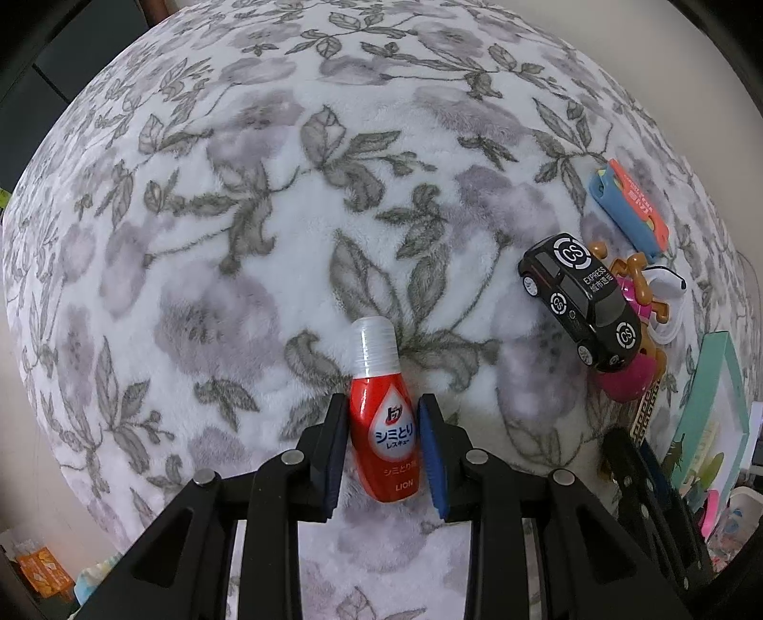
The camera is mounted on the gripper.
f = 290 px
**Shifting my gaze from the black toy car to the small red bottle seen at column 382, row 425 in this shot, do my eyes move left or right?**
left

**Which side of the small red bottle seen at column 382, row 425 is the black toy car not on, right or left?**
left

